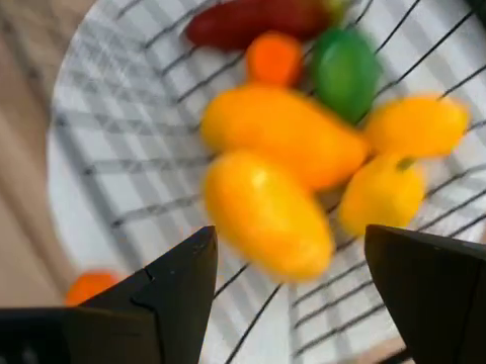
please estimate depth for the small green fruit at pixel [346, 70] roughly 212 mm
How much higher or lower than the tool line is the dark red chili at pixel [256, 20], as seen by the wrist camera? up by 83 mm
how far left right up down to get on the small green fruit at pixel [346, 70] right by 44 mm, up by 50 mm
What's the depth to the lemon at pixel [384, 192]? roughly 195 mm
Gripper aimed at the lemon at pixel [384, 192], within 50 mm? no
